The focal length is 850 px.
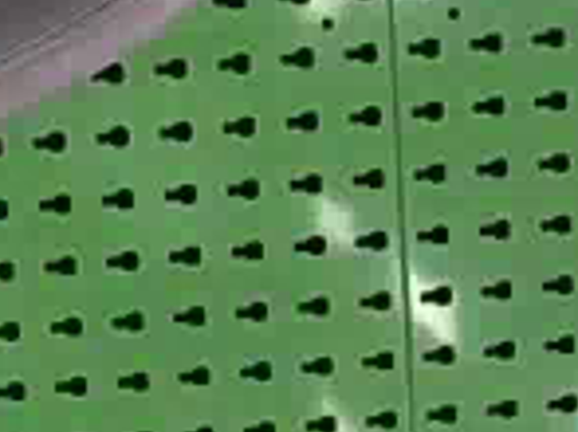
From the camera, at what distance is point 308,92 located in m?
0.670

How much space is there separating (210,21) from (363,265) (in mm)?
227

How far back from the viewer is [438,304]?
0.717 m

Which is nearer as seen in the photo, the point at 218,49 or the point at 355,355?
the point at 218,49

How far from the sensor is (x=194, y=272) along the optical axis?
67.5 centimetres

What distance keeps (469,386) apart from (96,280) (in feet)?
1.020

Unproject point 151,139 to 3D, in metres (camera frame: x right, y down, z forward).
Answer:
(-0.108, -0.059, 0.652)

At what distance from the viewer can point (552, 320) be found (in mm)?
737

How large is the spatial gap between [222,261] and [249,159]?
0.083 metres

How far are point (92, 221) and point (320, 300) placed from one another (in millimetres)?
193

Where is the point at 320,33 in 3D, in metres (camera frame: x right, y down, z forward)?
(0.022, -0.142, 0.665)

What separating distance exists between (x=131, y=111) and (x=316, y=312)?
218 millimetres

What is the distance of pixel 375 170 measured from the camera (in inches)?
27.17

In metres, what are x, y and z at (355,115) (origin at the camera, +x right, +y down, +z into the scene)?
(0.049, -0.080, 0.689)

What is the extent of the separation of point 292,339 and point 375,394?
8.1 cm

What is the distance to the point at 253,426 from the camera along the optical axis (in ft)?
2.311

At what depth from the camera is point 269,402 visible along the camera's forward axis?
703 millimetres

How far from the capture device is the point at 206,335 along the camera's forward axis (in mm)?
684

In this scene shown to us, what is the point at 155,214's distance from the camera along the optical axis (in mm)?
661
